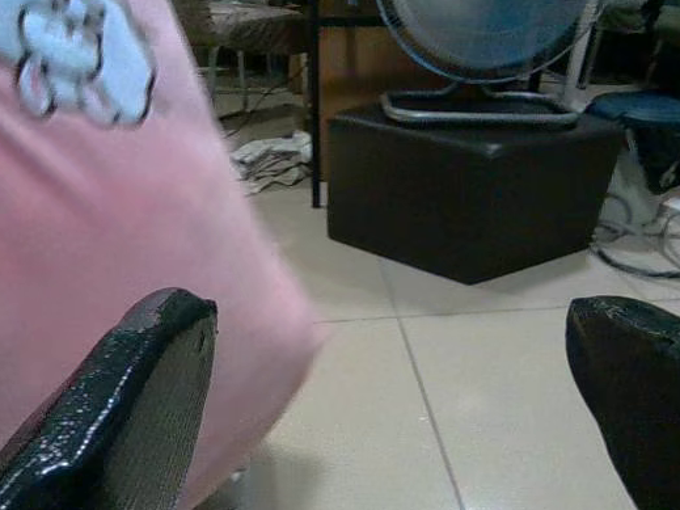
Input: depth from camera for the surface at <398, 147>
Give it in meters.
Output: around 0.994 m
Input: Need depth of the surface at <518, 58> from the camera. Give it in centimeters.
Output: around 95.3 cm
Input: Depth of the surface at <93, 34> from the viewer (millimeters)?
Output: around 264 mm
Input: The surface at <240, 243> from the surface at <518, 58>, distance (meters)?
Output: around 0.805 m
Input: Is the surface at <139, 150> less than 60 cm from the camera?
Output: yes
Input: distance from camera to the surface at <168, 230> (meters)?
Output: around 0.296 m
